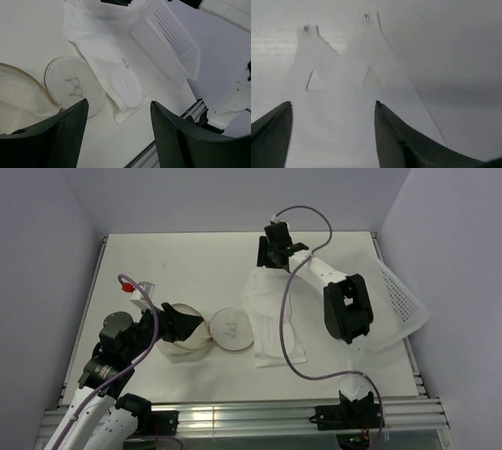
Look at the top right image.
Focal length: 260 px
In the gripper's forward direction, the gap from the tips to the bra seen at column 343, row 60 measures 7 cm.
